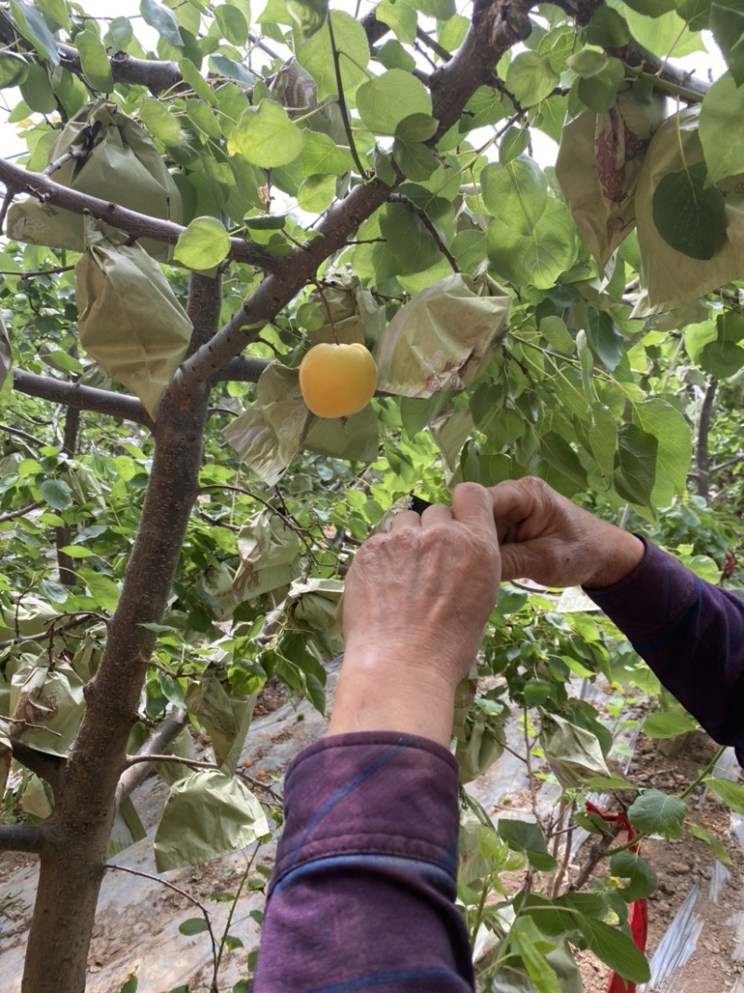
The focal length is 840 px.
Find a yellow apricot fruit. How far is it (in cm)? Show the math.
Pixel: (338, 380)
Edges: (302, 395), (374, 362)
Apparent size = √((374 - 302)² + (395 - 362)²) = 79 px
Actual size ≈ 5.3 cm
Distance = focal length · actual size / apparent size = 840 · 5.3 / 79 = 56.4 cm
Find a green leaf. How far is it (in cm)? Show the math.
Pixel: (668, 446)
Edges: (658, 397), (670, 502)
Apparent size = √((670 - 658)² + (502 - 397)²) = 106 px
Actual size ≈ 7.4 cm
Distance = focal length · actual size / apparent size = 840 · 7.4 / 106 = 58.6 cm
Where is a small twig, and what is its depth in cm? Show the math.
Pixel: (342, 100)
Edges: (328, 14), (362, 177)
Apparent size = √((362 - 328)² + (177 - 14)²) = 167 px
Actual size ≈ 9.6 cm
Distance = focal length · actual size / apparent size = 840 · 9.6 / 167 = 48.3 cm
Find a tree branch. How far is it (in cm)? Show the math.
Pixel: (80, 396)
Edges: (13, 379), (149, 415)
Apparent size = √((149 - 13)² + (415 - 379)²) = 141 px
Actual size ≈ 14.1 cm
Distance = focal length · actual size / apparent size = 840 · 14.1 / 141 = 84.0 cm
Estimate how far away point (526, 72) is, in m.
0.449
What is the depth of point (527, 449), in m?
0.644
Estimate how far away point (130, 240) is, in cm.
56.1
